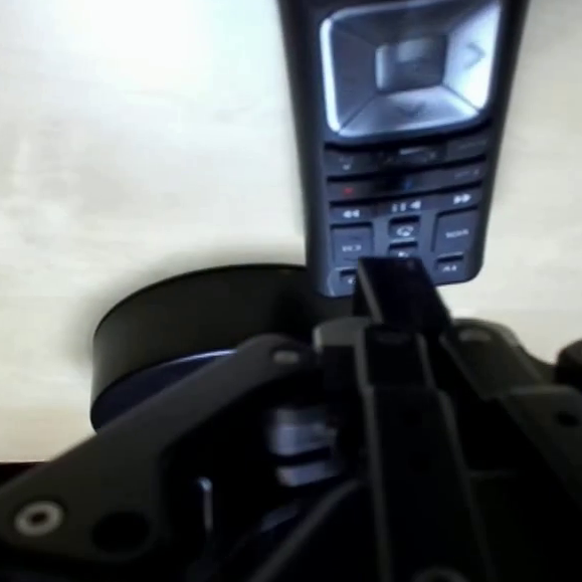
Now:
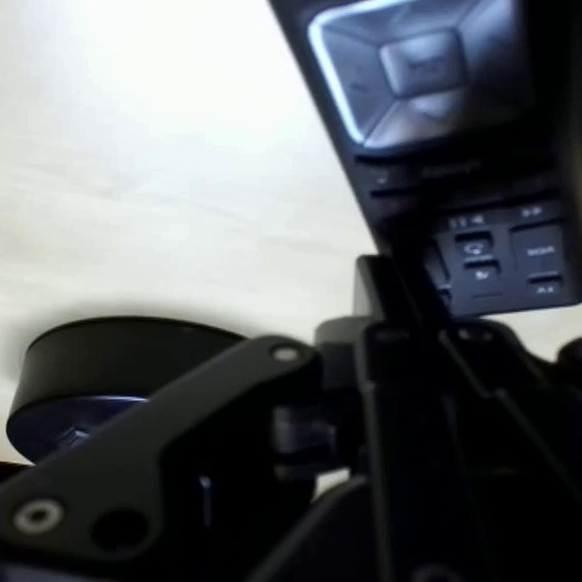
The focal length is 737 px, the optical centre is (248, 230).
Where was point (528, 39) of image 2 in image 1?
moved
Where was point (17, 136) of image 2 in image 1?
[134, 57]
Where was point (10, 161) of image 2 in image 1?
[120, 90]
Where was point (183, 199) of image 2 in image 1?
hidden
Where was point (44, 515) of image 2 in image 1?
on the gripper
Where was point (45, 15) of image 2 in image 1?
out of view
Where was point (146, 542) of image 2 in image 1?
on the gripper
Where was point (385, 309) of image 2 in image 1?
on the gripper
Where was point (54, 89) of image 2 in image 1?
out of view
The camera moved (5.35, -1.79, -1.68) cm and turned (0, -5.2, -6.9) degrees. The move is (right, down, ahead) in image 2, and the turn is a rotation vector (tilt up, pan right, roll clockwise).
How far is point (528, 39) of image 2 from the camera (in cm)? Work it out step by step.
Match in image 1: it moved, so can't triangulate
Depth by eye ≈ 12.1 cm
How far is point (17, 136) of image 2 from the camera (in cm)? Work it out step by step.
Match in image 1: (134, 57)
Lens distortion: small
Without the rotation = (134, 57) rotated by (0, 5.2, 6.9) degrees = (223, 50)
Shift in x = 223 − 17 = 206 px
Pixels from centre = 223 − 248 = -25 px
Depth = (focal length × move right − pixels from centre × move ahead) / shift = (737 × 5.35 − (-25) × (-1.68)) / 206 = (3942.95 − 42) / 206 = 3900.95 / 206 = 18.9 cm
